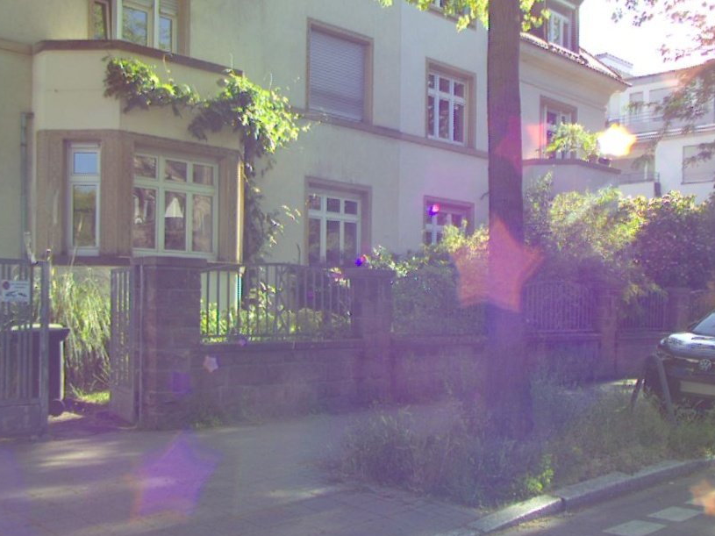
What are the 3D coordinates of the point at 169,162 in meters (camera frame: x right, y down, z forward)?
(-3.45, -1.85, 15.76)

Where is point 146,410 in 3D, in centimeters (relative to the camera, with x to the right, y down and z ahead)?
(-227, 146, 911)

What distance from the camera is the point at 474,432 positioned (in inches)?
335

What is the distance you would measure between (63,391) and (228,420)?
2426 mm

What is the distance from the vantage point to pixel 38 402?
8144 mm

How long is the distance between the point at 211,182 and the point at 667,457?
8.74 m

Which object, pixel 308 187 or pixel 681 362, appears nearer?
pixel 681 362

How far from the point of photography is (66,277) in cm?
1221

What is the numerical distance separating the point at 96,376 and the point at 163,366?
3.00 meters

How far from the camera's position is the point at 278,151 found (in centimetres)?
1734

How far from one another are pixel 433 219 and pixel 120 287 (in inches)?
496

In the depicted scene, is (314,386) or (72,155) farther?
(72,155)

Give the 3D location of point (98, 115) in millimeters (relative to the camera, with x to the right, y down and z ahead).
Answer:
(-3980, -2245, 13100)

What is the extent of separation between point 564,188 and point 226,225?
11965mm

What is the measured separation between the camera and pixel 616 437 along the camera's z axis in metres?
8.49

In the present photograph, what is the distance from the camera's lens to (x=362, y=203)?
19.5 meters

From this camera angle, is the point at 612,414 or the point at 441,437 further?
the point at 612,414

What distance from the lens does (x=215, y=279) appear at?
14.5 meters

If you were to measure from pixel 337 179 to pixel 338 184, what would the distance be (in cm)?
18

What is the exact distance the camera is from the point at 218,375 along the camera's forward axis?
962 cm

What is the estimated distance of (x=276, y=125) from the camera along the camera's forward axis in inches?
622

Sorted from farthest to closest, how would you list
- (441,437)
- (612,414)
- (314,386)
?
(314,386) > (612,414) > (441,437)

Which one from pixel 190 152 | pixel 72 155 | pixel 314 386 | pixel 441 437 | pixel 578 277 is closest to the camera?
pixel 441 437
